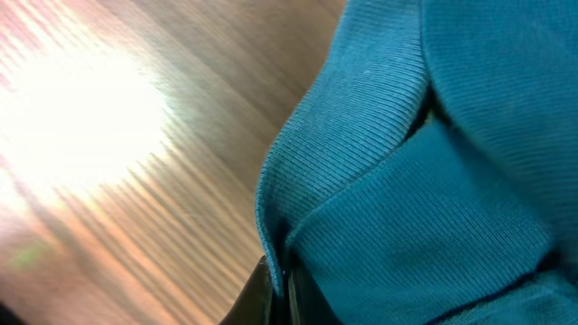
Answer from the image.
tool tip to the blue knit fabric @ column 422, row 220 = 7.6 cm
